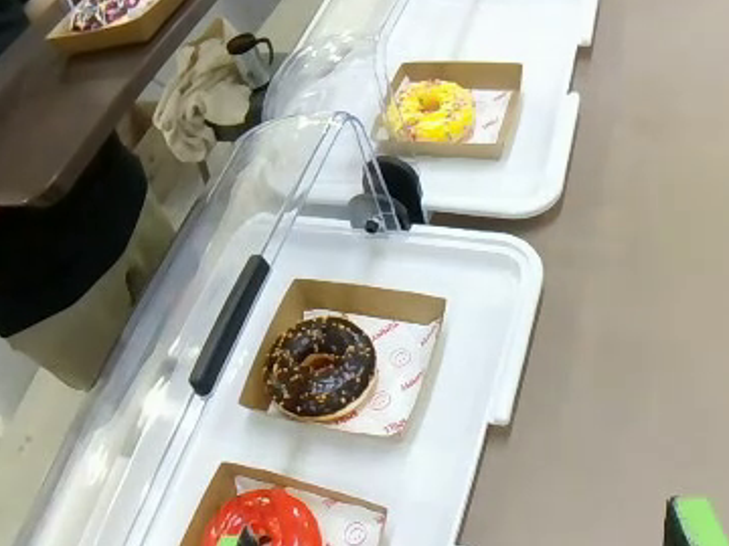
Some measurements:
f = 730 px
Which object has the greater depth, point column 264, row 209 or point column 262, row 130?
Point column 262, row 130 is deeper.
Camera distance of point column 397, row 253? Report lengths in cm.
Roughly 65.9 cm.
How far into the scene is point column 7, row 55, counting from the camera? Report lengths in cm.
Close to 67.5 cm.
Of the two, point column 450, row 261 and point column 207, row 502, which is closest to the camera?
Going with point column 207, row 502.
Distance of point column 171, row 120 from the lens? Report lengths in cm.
About 173.6 cm from the camera.
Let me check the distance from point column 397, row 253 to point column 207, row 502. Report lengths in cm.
Estimated: 27.5 cm.
